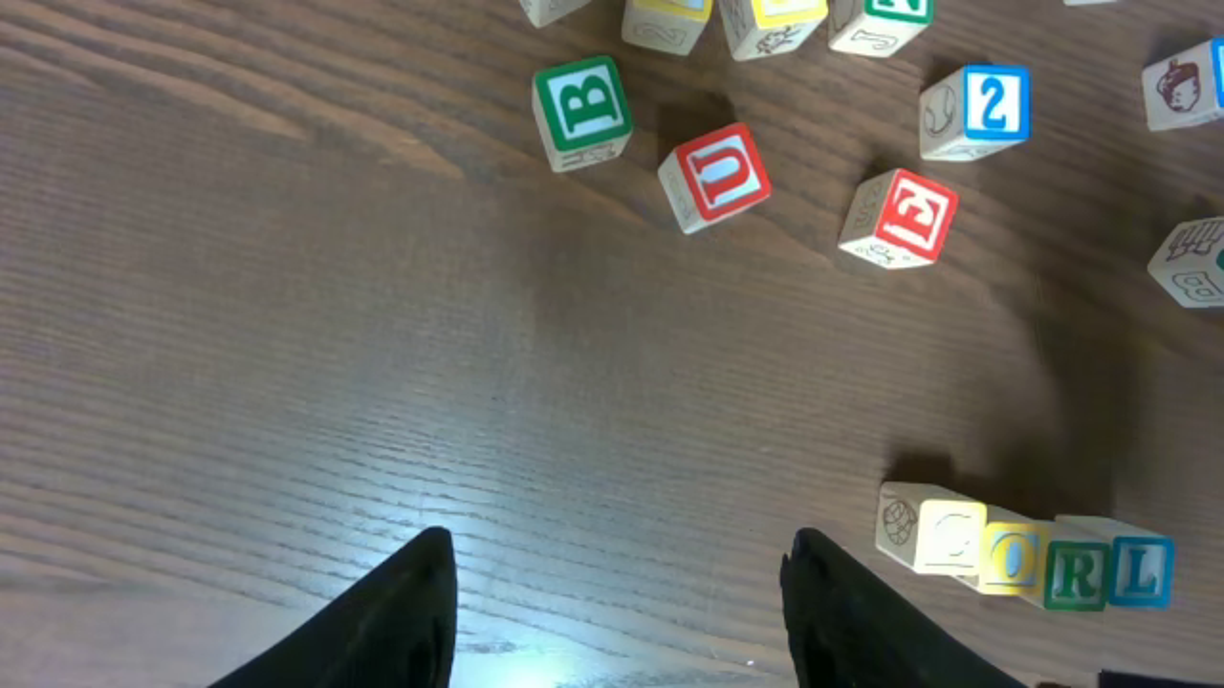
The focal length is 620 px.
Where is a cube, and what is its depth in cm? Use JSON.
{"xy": [903, 209], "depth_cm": 24.4}
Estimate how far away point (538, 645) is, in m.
0.257
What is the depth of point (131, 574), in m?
0.234
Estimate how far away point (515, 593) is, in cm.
25.5
